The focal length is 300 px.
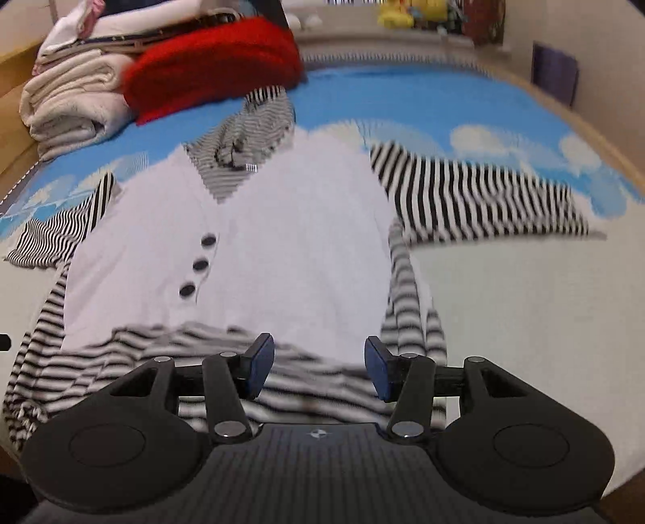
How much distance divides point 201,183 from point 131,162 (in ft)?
1.04

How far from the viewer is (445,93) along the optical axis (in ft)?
2.33

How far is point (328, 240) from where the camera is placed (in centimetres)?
35.0

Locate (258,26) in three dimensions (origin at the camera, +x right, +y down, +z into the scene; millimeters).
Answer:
(-194, -754, 691)

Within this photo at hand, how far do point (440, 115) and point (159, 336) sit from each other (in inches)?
27.28

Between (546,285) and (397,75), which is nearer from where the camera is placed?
(546,285)

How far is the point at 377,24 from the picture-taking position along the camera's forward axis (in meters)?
1.01

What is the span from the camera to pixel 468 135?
52.1 centimetres

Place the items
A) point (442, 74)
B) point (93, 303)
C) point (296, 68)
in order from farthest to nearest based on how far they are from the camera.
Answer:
point (442, 74) > point (296, 68) > point (93, 303)

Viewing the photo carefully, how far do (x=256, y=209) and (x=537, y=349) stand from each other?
0.38 meters

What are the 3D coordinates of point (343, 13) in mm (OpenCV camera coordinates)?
(99, -1141, 975)

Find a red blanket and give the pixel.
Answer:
[217,68]

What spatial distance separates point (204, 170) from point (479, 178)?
0.46 metres

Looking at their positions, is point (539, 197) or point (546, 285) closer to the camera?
point (546, 285)

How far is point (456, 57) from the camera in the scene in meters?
1.02

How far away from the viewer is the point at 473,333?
0.839ft

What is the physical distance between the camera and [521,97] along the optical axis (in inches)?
27.70

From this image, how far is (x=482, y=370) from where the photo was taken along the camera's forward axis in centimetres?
8.1
